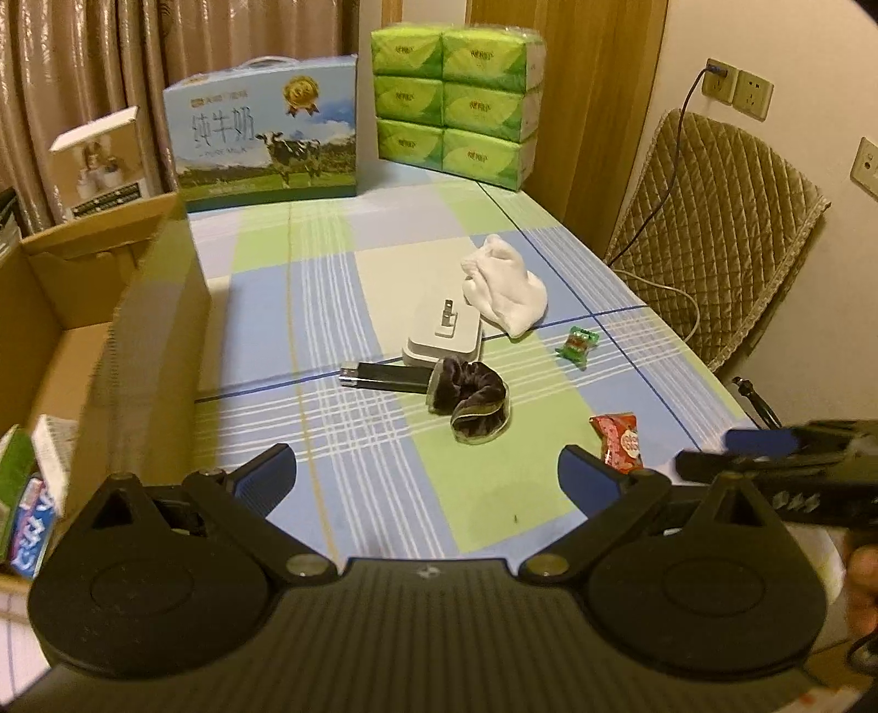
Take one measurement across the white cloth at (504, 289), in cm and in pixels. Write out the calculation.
Real size ~ 8.9 cm
Endpoints: (470, 254), (535, 321)
Size in the image = sqrt((535 - 470)**2 + (321 - 254)**2) = 93 px
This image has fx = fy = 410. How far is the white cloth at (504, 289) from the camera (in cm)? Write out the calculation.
Distance from the camera = focal length * real size / size in the image = 410 * 8.9 / 93 = 39.2 cm
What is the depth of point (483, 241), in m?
0.499
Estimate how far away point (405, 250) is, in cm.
47.3
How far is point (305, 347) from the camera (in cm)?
35.4
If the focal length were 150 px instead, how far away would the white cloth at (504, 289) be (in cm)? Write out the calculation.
Distance from the camera = focal length * real size / size in the image = 150 * 8.9 / 93 = 14.4 cm
